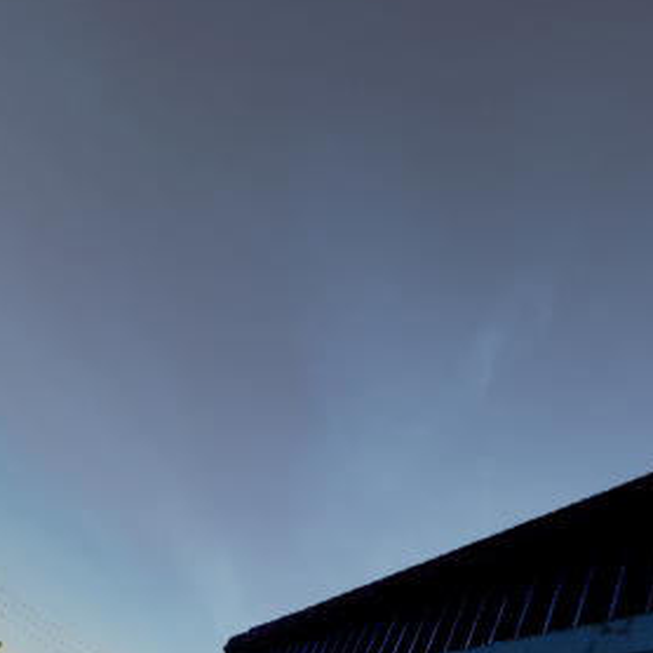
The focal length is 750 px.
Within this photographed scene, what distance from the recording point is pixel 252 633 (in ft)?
20.0

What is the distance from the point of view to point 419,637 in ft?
12.3

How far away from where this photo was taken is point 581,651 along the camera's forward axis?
256 centimetres

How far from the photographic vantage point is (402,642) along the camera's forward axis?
3.86m

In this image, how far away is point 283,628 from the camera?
5486mm

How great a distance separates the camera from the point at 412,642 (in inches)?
148
